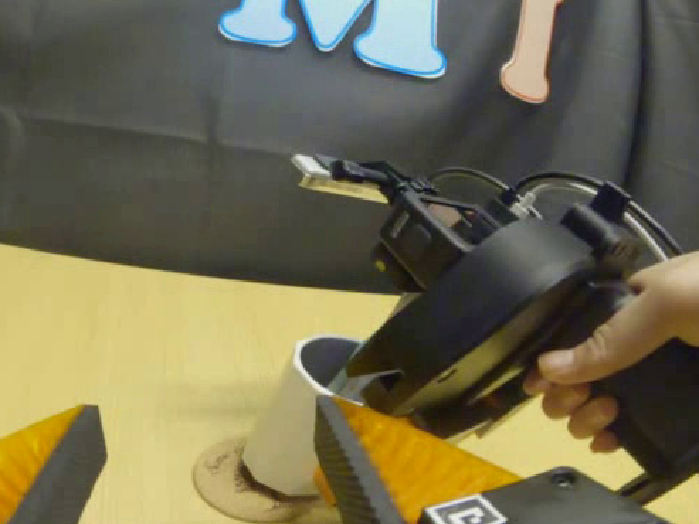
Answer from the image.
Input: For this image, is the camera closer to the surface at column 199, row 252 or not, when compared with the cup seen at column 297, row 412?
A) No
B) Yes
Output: A
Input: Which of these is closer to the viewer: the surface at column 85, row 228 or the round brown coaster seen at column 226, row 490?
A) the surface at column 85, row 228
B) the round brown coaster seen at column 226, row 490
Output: B
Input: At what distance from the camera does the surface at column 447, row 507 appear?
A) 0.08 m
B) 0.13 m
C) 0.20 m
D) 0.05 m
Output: A
